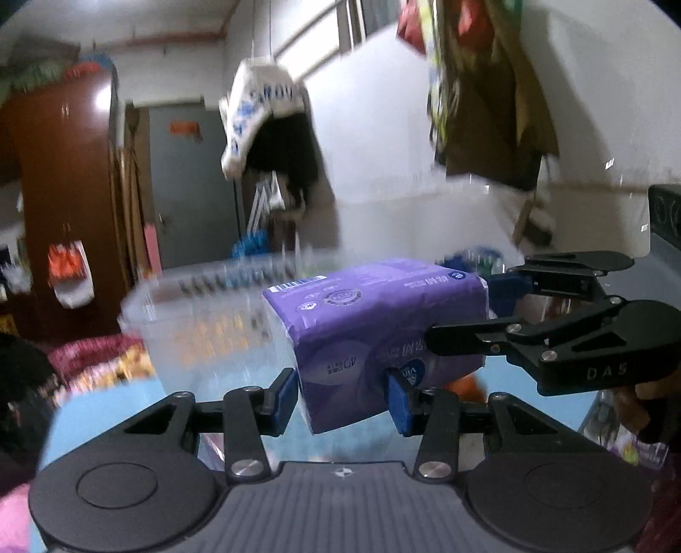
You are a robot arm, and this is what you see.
The range from the camera to the point at (x=202, y=196) is two hundred forty-four centimetres.
The depth at the point at (x=566, y=242) is sixty-two centimetres.
The difference in camera distance, the point at (x=371, y=166) minus the point at (x=468, y=243), is twenty-six centimetres.
The camera sees the point at (x=257, y=212) at a depth of one hundred ninety-three centimetres.
In this photo, of the point at (x=198, y=179) and the point at (x=271, y=238), the more distant one is the point at (x=198, y=179).
The distance of the point at (x=198, y=179) from the point at (x=257, y=212) is about ninety-four centimetres.
